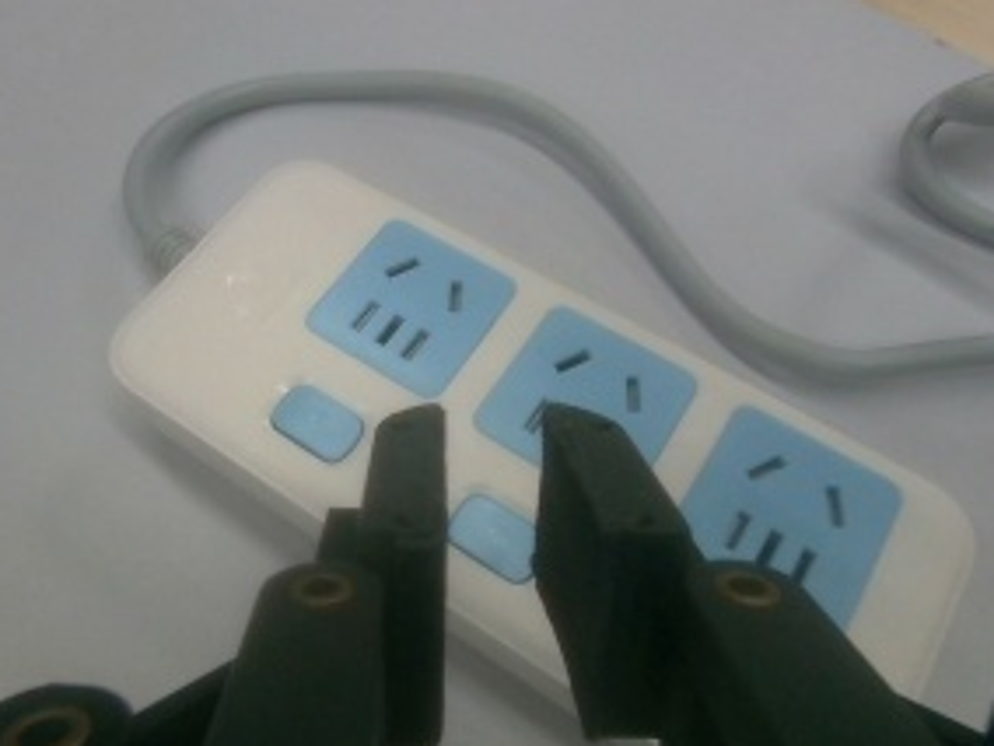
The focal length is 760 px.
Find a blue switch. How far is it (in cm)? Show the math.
Location: (495, 534)
Edge pixels: (482, 561), (514, 511)
Span in the image = sqrt((514 - 482)^2 + (561 - 511)^2) = 59 px
True span: about 1.1 cm
Depth = focal length * true span / span in the image = 760 * 1.1 / 59 = 14.2 cm
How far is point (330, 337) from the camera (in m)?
0.160
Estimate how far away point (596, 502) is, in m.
0.079
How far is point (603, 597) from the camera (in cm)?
7.6
